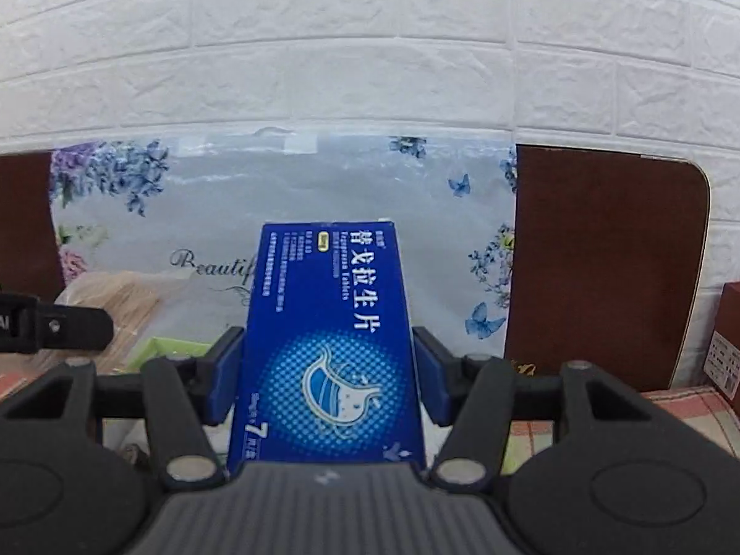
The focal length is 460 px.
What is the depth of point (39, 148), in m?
0.474
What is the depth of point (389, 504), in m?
0.050
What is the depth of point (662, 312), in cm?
35.7
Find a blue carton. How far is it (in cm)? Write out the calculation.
Location: (326, 375)
Edge pixels: (244, 347), (411, 342)
Apparent size = √((411 - 244)² + (347 - 342)²) = 167 px
Physical size ≈ 4.7 cm
Distance = focal length · physical size / apparent size = 460 · 4.7 / 167 = 12.9 cm
